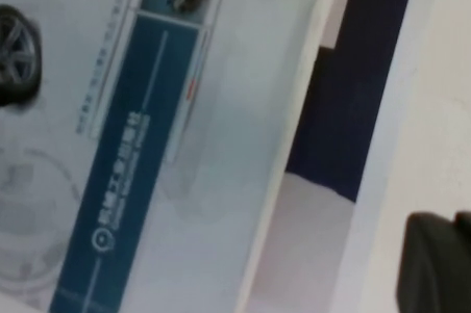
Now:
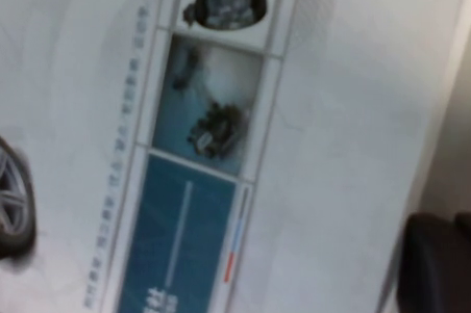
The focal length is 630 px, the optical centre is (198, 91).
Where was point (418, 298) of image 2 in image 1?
on the gripper
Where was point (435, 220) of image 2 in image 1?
on the gripper
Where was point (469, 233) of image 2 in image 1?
on the gripper
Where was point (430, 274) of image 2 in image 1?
on the gripper
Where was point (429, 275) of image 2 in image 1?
on the gripper
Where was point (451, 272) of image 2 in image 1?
on the gripper
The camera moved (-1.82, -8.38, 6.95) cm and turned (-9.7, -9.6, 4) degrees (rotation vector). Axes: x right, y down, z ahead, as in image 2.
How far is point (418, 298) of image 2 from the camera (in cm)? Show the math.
Same point in image 1: it moves with the camera, so can't triangulate
Depth by eye ≈ 10.5 cm
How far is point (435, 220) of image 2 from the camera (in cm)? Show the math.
Same point in image 1: it moves with the camera, so can't triangulate
Depth by eye ≈ 11.0 cm
